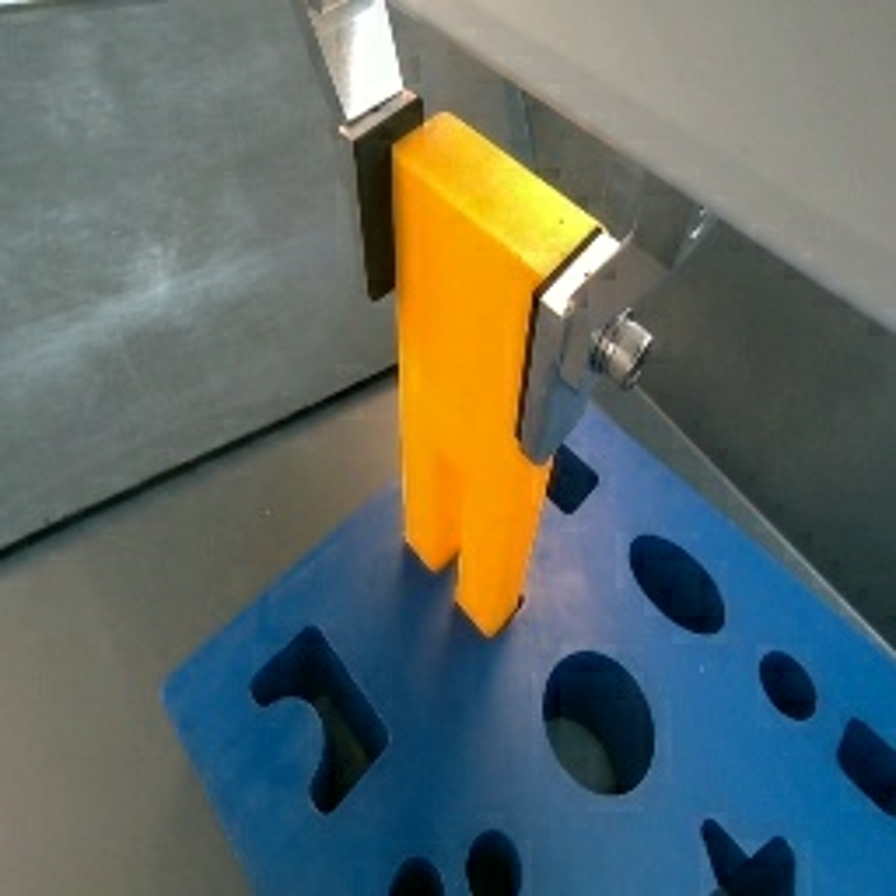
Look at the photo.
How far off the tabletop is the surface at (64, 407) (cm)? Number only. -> 3.7
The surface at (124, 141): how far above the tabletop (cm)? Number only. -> 10.4
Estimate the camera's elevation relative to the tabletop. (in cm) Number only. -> 25.2
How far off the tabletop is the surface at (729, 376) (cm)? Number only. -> 3.8
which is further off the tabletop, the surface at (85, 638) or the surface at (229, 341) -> surface at (229, 341)
